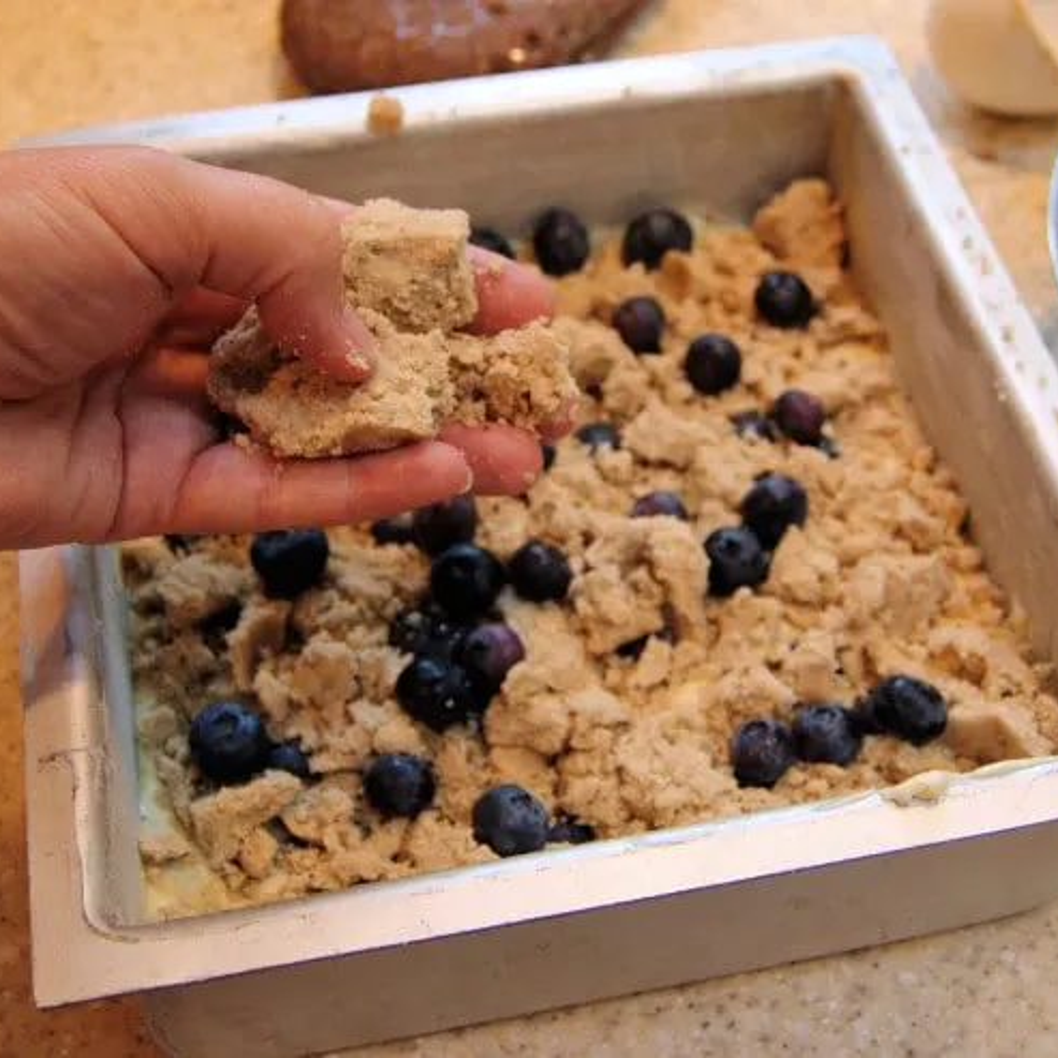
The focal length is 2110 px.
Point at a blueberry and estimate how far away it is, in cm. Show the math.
Position in the image: (438, 694)
Opposite edges: (395, 679), (483, 711)
Size in the image = sqrt((483 - 395)^2 + (711 - 679)^2) = 94 px
Real size: about 1.8 cm
Depth = focal length * real size / size in the image = 2110 * 1.8 / 94 = 40.4 cm
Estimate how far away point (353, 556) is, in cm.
43.3
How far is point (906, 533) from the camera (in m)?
0.445
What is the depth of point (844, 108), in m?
0.491
